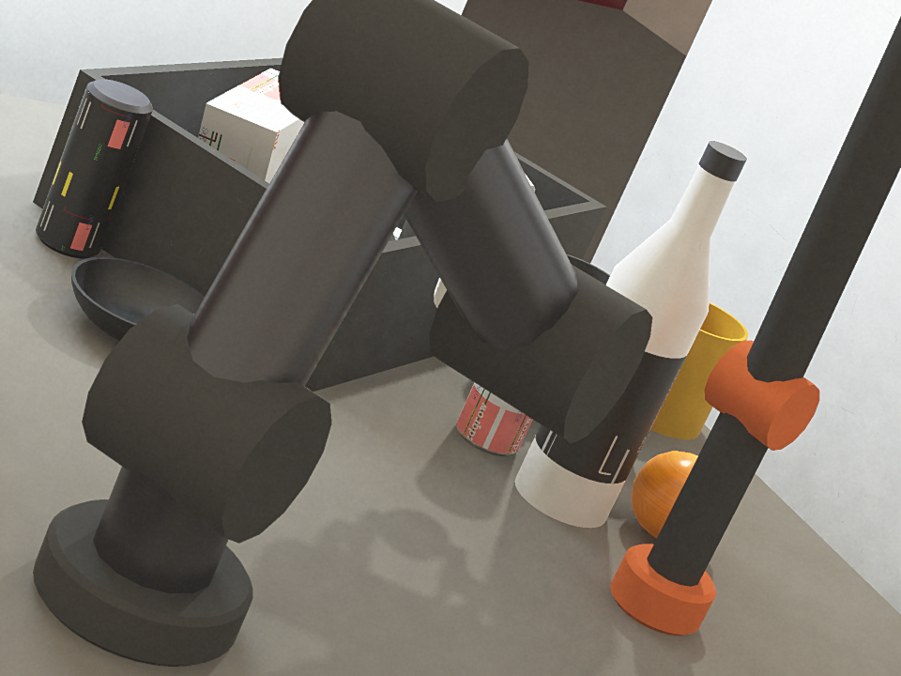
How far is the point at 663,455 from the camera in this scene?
169.7 cm

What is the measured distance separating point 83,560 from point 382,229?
0.26 metres

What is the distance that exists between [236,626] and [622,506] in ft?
1.65

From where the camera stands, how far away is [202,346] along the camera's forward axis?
1.25m

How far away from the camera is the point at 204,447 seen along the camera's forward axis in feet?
4.04

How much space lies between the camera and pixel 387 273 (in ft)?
5.56

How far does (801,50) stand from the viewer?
225.6 centimetres

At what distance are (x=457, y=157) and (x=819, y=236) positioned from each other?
1.063 feet

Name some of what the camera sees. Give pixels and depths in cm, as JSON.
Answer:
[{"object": "can", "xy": [94, 168], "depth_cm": 170.8}]

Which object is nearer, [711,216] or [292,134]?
[711,216]

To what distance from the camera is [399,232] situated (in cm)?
200.8

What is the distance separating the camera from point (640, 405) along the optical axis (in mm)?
1633

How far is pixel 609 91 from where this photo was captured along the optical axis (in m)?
5.78

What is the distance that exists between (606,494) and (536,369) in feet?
1.05

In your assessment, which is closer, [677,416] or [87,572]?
[87,572]

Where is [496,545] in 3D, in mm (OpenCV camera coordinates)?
(33, 148, 1589)

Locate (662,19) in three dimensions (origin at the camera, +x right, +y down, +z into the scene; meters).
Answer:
(0.625, -0.940, 6.584)

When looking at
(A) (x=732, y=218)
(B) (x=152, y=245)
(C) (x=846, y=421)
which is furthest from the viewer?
(A) (x=732, y=218)
